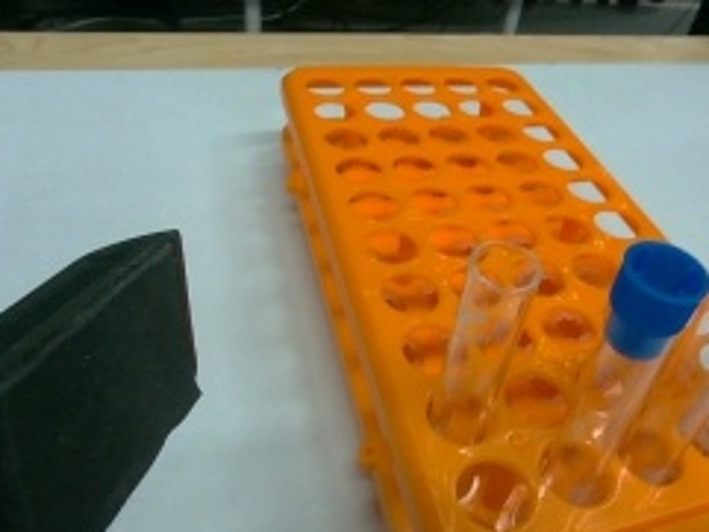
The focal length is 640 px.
Q: How far into the scene is the point at (342, 404), counting from the camera?
(A) 130mm (B) 223mm (C) 382mm
A: B
Q: How far into the scene is the point at (251, 63), counting from the camera?
(A) 248mm (B) 443mm
A: B
Q: How far into the scene is the point at (425, 119), counting from the camera?
(A) 277mm (B) 73mm (C) 142mm
A: A
Q: How far into the scene is the point at (681, 230), counting from the camera?
(A) 313mm (B) 863mm (C) 520mm (D) 1432mm
A: A
Q: How far into the scene is the point at (42, 13), counting from the camera?
(A) 3562mm (B) 1793mm
A: B
Q: How far into the scene is the point at (151, 30), counting from the camera?
(A) 6209mm (B) 1774mm (C) 2694mm (D) 4090mm
A: B
